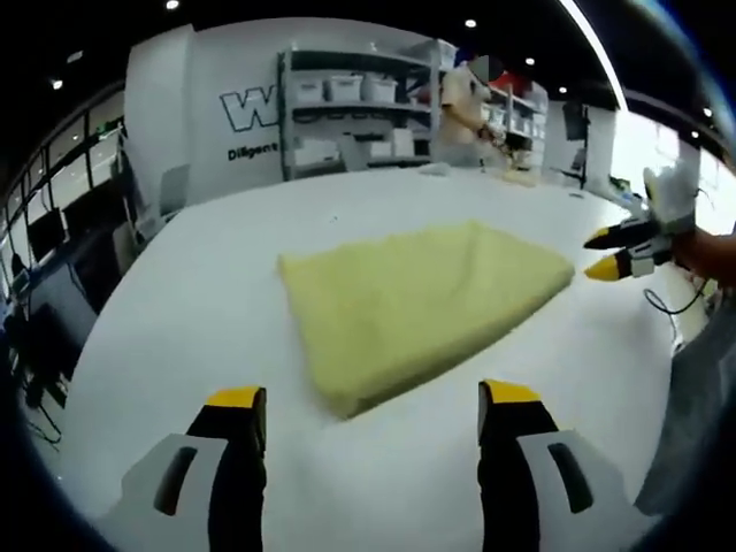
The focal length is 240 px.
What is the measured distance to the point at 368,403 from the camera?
14.8cm

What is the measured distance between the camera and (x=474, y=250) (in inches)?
12.93

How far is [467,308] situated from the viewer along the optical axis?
0.22 meters

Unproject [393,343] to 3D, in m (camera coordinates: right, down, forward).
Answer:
(0.016, 0.054, 0.189)

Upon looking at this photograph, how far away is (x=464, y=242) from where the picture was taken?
354 mm

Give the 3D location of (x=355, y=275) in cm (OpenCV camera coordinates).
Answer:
(-2.0, 0.0, 28.0)

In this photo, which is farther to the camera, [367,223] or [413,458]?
[367,223]

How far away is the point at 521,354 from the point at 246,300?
28.4 cm

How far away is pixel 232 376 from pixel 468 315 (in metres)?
0.22

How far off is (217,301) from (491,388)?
0.28 meters

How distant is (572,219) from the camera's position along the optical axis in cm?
53.8

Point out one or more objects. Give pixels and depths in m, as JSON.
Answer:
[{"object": "folded yellow garment", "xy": [420, 306], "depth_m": 0.230}, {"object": "white table", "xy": [207, 299], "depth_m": 0.251}]

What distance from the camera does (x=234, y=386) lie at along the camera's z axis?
0.15 meters

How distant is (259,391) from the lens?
89mm

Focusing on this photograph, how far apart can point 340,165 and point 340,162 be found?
2.2 centimetres

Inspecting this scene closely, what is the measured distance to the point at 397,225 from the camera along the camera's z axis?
16.85 inches

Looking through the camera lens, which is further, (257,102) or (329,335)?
(257,102)
